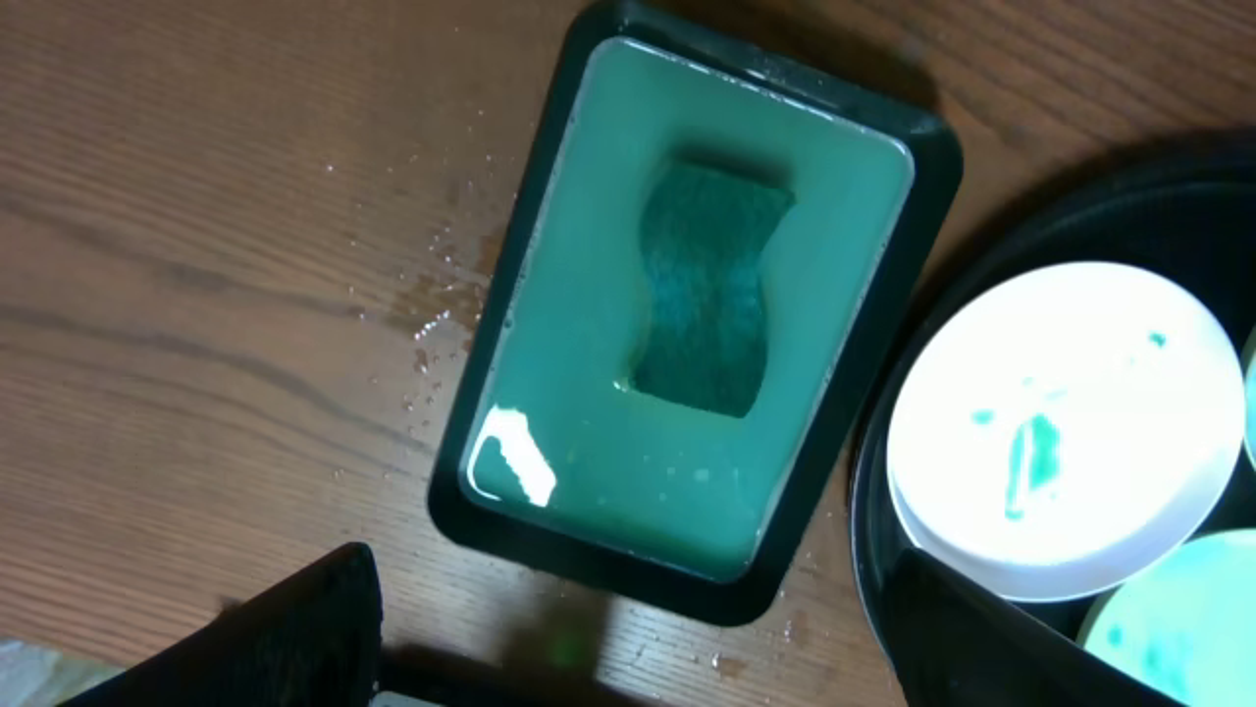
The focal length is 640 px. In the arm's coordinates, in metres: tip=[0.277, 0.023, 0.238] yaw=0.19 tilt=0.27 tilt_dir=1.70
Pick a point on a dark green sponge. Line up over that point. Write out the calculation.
Dark green sponge: at (713, 215)
Where the gripper would land: (622, 331)
Gap right in the image ≈ 0.043 m
Gap up in the image ≈ 0.060 m
Image right, in the arm's axes = (cos(yaw), sin(yaw)) = (cos(0.19), sin(0.19)) = (0.982, 0.189)
Image up, in the arm's axes = (-sin(yaw), cos(yaw)) = (-0.189, 0.982)
Move = gap right × image right + gap up × image up = 0.043 × (0.982, 0.189) + 0.060 × (-0.189, 0.982) = (0.031, 0.067) m
Goal = tip + move = (0.277, 0.023) + (0.031, 0.067) = (0.308, 0.090) m
Distance to move = √(0.031² + 0.067²) = 0.074 m
Lined up already (within 0.02 m)? 0.074 ≥ 0.02, so no
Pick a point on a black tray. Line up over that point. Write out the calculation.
Black tray: at (1162, 218)
Where the gripper would land: (622, 331)
Gap right in the image ≈ 0.275 m
Gap up in the image ≈ 0.062 m
Image right, in the arm's axes = (cos(yaw), sin(yaw)) = (cos(0.19), sin(0.19)) = (0.982, 0.189)
Image up, in the arm's axes = (-sin(yaw), cos(yaw)) = (-0.189, 0.982)
Move = gap right × image right + gap up × image up = 0.275 × (0.982, 0.189) + 0.062 × (-0.189, 0.982) = (0.258, 0.113) m
Goal = tip + move = (0.277, 0.023) + (0.258, 0.113) = (0.535, 0.136) m
Distance to move = √(0.258² + 0.113²) = 0.282 m
Lined up already (within 0.02 m)? 0.282 ≥ 0.02, so no
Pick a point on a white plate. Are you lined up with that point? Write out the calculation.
White plate: at (1066, 442)
Where the gripper would land: (622, 331)
Gap right in the image ≈ 0.243 m
Gap up in the image ≈ -0.058 m
Image right, in the arm's axes = (cos(yaw), sin(yaw)) = (cos(0.19), sin(0.19)) = (0.982, 0.189)
Image up, in the arm's axes = (-sin(yaw), cos(yaw)) = (-0.189, 0.982)
Move = gap right × image right + gap up × image up = 0.243 × (0.982, 0.189) + (-0.058) × (-0.189, 0.982) = (0.250, -0.011) m
Goal = tip + move = (0.277, 0.023) + (0.250, -0.011) = (0.527, 0.012) m
Distance to move = √(0.250² + (-0.011)²) = 0.250 m
Lined up (within 0.02 m)? 0.250 ≥ 0.02, so no
